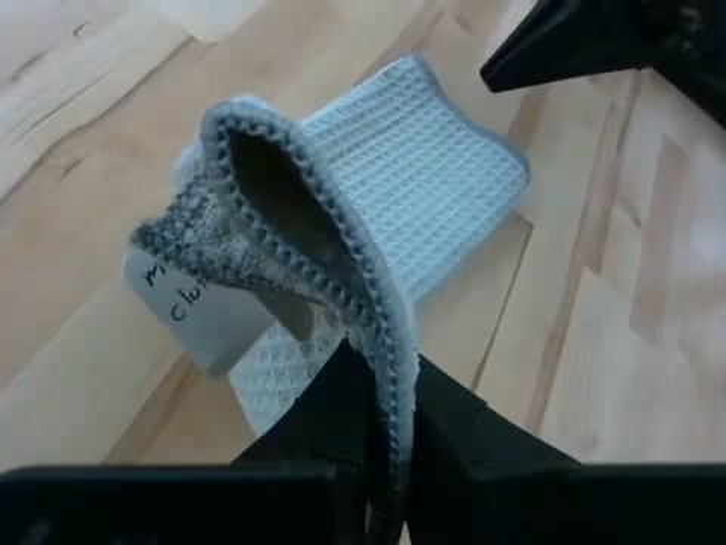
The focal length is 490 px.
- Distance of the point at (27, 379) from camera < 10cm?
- No.
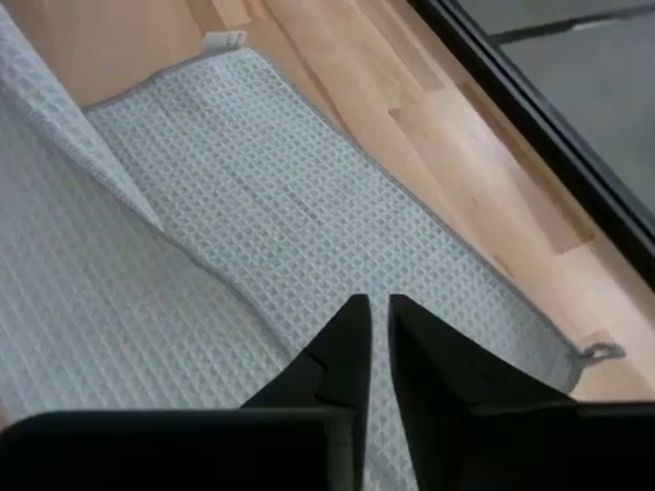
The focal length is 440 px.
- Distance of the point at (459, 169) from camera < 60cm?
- Yes.
